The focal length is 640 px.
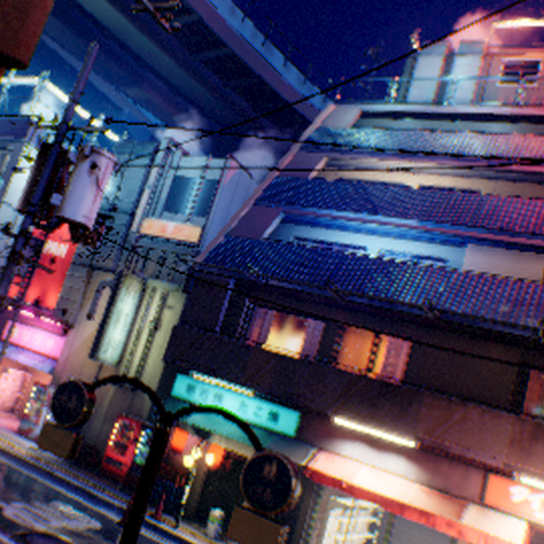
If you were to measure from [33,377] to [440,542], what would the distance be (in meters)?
18.0

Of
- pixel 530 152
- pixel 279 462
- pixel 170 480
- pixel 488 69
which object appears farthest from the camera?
pixel 488 69

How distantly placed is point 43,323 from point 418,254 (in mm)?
15812

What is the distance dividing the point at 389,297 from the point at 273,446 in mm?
5267

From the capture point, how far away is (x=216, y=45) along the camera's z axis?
4109 centimetres

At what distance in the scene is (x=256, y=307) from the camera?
837 inches

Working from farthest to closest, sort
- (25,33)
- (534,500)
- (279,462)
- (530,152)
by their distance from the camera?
1. (530,152)
2. (534,500)
3. (25,33)
4. (279,462)

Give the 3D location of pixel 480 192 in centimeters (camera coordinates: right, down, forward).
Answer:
(705, -284, 2345)

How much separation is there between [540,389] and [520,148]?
883 cm

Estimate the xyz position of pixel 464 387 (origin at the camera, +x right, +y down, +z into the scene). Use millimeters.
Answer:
(4860, 2944, 17847)

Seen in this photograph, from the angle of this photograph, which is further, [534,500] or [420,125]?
[420,125]

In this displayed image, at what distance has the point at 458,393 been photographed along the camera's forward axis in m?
17.9

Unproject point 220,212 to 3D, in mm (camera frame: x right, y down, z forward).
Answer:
(-2107, -2380, 25061)

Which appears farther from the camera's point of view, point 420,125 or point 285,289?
point 420,125

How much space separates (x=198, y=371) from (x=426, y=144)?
11776mm

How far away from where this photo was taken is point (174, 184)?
25.9 m

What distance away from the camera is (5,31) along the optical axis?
957 cm

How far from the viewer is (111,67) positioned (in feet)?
144

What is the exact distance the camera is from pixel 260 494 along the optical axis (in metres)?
6.17

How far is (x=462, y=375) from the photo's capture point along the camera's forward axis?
17954 millimetres

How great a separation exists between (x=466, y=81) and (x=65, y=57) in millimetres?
36305

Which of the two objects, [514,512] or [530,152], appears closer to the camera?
[514,512]

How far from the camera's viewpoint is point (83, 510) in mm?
16946
